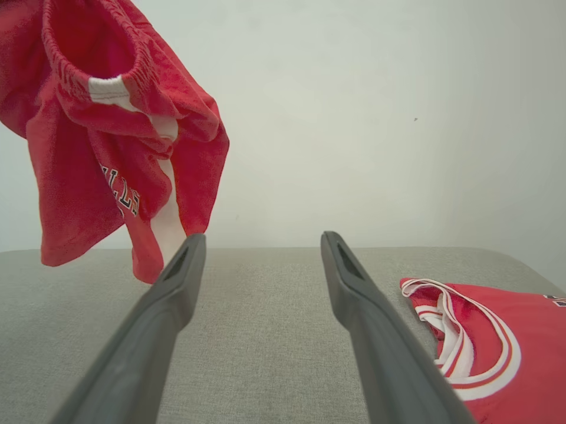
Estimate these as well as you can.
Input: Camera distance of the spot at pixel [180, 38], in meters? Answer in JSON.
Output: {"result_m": 0.585}
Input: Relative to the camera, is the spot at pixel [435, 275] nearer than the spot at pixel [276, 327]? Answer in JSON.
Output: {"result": false}
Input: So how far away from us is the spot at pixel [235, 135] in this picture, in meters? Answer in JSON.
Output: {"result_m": 0.632}
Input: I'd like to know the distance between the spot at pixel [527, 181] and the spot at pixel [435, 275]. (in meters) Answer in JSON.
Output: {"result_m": 0.401}
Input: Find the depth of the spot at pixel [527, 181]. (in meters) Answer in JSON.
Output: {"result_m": 0.617}
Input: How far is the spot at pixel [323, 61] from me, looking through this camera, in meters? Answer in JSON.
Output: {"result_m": 0.580}
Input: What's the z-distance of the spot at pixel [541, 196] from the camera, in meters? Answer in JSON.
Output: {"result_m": 0.624}
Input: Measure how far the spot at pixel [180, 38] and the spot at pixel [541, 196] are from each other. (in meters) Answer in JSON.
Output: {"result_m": 0.828}
